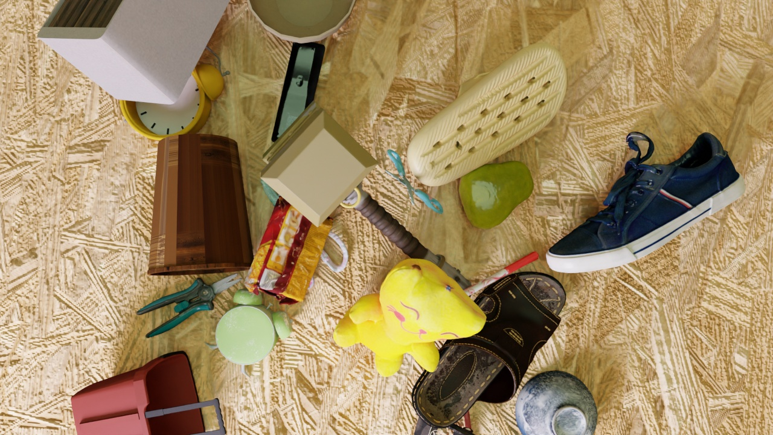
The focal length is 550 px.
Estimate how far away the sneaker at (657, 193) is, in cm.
75.2
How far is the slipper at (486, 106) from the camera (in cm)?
75.7
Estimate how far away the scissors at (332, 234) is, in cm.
77.7
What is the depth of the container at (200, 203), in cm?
71.9
